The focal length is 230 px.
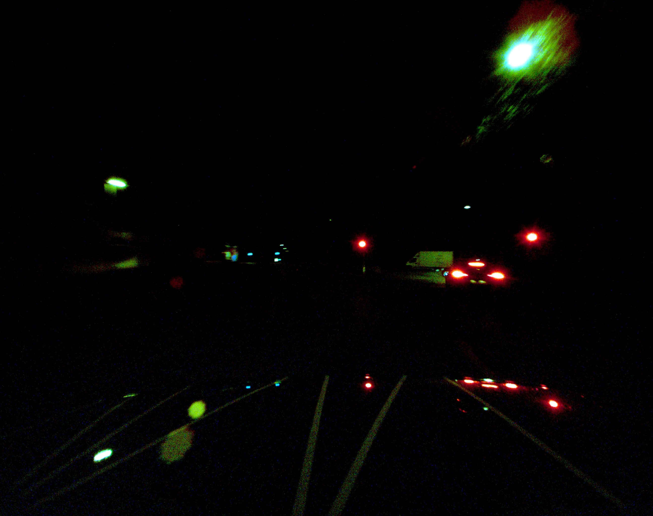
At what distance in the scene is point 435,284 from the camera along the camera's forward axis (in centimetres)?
1839

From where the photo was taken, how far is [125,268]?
1622 cm

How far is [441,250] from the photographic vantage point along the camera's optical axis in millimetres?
45416

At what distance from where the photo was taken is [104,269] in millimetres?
13573

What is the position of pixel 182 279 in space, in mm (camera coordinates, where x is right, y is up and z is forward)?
(-10026, -1308, 15768)

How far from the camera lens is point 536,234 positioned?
56.3 m

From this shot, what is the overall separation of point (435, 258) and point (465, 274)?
2614 centimetres

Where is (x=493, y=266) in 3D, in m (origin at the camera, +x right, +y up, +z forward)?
(30.06, -1.13, 41.66)

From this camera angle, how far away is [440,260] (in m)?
32.6

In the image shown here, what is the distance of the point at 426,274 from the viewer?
106 ft

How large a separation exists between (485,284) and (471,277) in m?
0.49

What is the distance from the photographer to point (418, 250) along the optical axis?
155 feet

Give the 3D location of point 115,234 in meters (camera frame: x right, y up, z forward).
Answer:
(-14.06, 1.74, 15.19)

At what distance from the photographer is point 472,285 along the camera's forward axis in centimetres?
836
